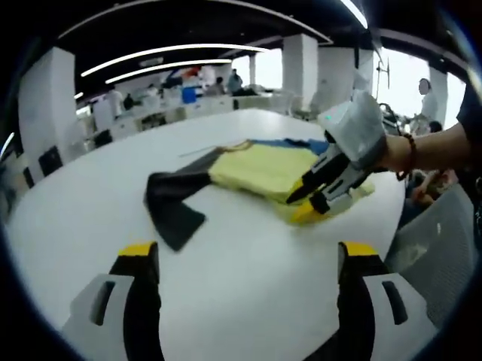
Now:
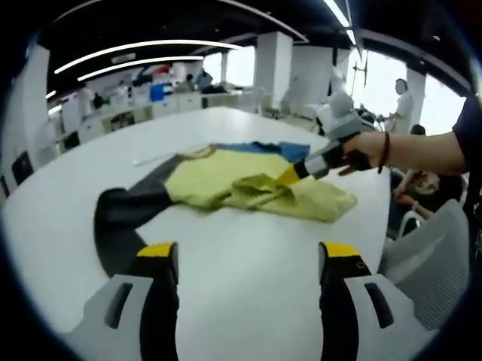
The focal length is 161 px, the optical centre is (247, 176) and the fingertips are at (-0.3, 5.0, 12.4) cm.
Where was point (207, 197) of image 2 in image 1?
[246, 183]
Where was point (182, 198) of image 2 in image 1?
[224, 183]
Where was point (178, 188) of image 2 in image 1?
[220, 174]
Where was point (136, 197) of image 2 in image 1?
[185, 179]
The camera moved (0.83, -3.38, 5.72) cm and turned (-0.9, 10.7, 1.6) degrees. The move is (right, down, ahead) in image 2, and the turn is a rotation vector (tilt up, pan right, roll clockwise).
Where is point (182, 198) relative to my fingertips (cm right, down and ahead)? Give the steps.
Same point in image 1: (224, 183)
Lens distortion: too large to triangulate
Depth by eye ≈ 26.4 cm
Right of the camera ≈ -11.3 cm
Down from the camera ≈ 3.9 cm
Offset = (right, down, depth) − fingertips = (-11.3, 3.9, 26.4) − (-0.3, 5.0, 12.4) = (-11.0, -1.1, 14.0) cm
Would the fingertips close on that exact spot? no
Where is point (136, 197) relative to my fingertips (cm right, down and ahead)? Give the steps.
Same point in image 1: (185, 179)
Lens distortion: too large to triangulate
Depth by eye ≈ 24.3 cm
Right of the camera ≈ -20.4 cm
Down from the camera ≈ 3.8 cm
Offset = (right, down, depth) − fingertips = (-20.4, 3.8, 24.3) − (-0.3, 5.0, 12.4) = (-20.1, -1.2, 11.9) cm
Would the fingertips close on that exact spot? no
